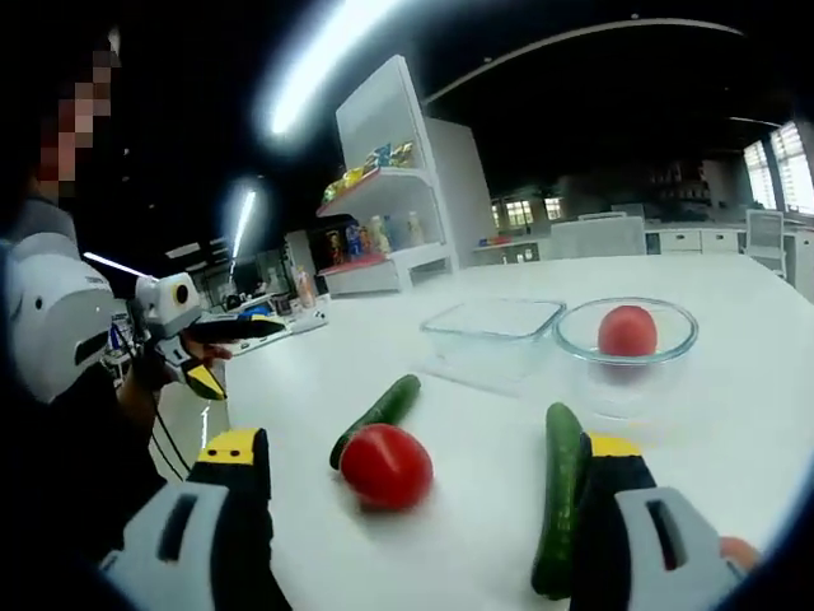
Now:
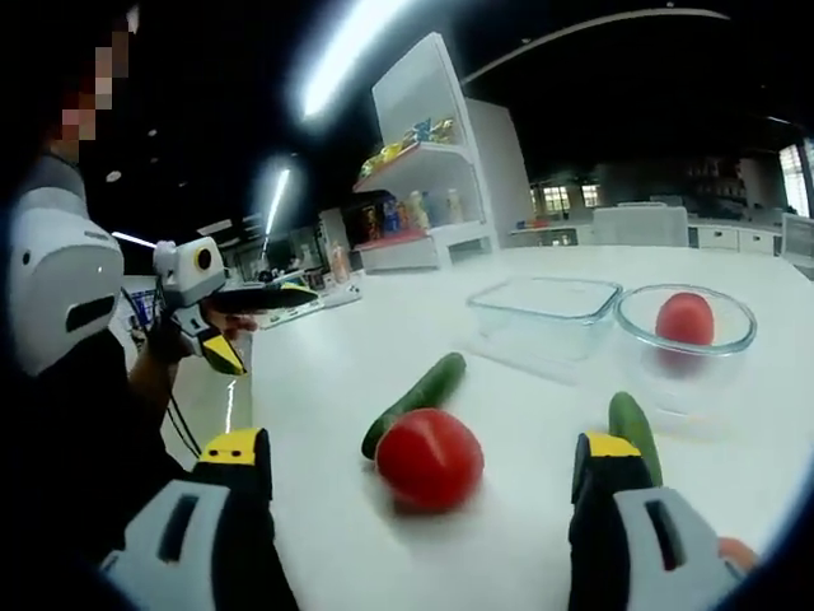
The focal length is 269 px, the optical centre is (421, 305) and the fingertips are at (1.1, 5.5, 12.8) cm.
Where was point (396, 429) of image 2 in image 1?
[355, 441]
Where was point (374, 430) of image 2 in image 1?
[339, 445]
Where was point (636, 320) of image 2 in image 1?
[573, 337]
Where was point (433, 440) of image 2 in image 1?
[386, 450]
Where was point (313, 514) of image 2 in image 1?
[291, 520]
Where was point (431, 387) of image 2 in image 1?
[388, 406]
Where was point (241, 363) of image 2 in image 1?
[221, 389]
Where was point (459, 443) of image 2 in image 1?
[410, 453]
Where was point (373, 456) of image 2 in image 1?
[338, 466]
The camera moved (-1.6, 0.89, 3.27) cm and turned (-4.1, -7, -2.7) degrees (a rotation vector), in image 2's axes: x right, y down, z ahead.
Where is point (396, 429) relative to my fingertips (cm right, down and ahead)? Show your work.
Same point in image 1: (355, 441)
Lens distortion: too large to triangulate
Depth by eye ≈ 15.1 cm
Right of the camera ≈ -1.5 cm
Down from the camera ≈ 7.6 cm
Offset = (right, down, depth) - fingertips = (-1.5, 7.6, 15.1) - (1.1, 5.5, 12.8) = (-2.6, 2.1, 2.3) cm
Is that point where the fingertips would close? no
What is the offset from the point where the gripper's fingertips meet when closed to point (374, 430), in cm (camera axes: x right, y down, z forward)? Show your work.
Same point in image 1: (339, 445)
Lens distortion: too large to triangulate
Depth by eye ≈ 19.2 cm
Right of the camera ≈ -3.7 cm
Down from the camera ≈ 9.8 cm
Offset = (right, down, depth) - fingertips = (-3.7, 9.8, 19.2) - (1.1, 5.5, 12.8) = (-4.8, 4.3, 6.4) cm
Is that point where the fingertips would close? no
